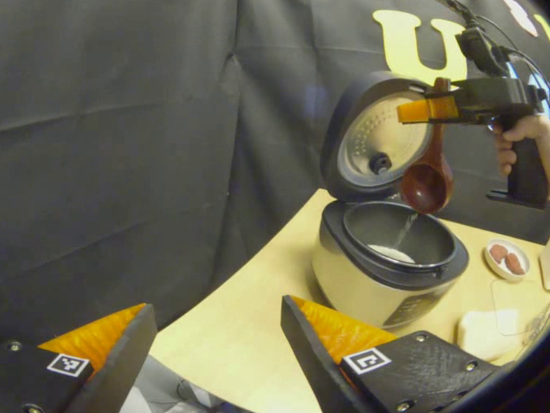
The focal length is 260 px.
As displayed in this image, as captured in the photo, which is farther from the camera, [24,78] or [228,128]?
[228,128]

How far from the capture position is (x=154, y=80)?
0.63 metres

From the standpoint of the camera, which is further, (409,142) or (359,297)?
(409,142)

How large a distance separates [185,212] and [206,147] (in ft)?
0.93

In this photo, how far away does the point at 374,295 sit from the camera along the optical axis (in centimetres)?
33.7

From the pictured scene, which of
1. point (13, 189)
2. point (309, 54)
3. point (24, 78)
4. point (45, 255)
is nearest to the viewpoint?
point (24, 78)

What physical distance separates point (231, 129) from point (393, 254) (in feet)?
2.58

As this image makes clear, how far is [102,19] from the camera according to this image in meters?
0.40

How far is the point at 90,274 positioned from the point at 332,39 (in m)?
1.27

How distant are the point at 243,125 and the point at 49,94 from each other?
0.79 meters

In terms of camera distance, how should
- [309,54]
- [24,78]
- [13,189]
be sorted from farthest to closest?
[309,54] > [13,189] > [24,78]

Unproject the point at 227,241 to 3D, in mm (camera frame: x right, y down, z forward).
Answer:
(-220, 193, 1210)

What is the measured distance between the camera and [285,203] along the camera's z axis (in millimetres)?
1129

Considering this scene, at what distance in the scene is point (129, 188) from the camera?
0.68 meters

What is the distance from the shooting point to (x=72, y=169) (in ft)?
1.67

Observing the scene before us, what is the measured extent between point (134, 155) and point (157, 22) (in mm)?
504

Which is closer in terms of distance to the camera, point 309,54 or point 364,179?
point 364,179

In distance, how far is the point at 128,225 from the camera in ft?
2.34

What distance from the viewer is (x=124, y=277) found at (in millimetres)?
749

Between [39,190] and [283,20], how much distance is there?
1105mm

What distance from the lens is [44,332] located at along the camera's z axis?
0.50m

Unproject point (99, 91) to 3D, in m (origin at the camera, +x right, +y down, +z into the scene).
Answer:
(-0.449, -0.343, 0.497)

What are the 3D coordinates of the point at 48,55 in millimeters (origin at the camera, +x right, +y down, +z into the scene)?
(-520, -411, 332)
